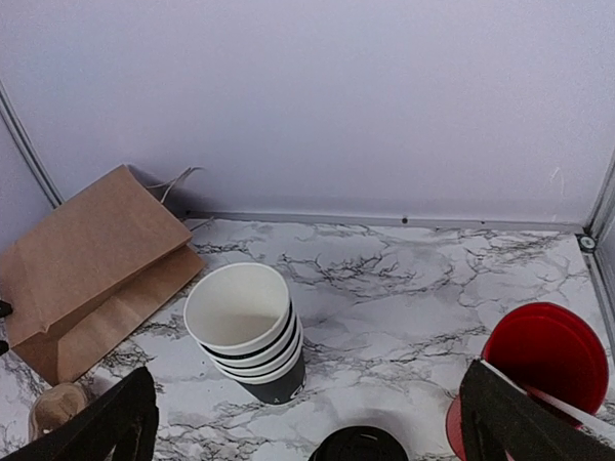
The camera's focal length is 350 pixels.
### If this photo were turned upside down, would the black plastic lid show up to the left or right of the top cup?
left

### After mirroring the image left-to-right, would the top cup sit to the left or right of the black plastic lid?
right

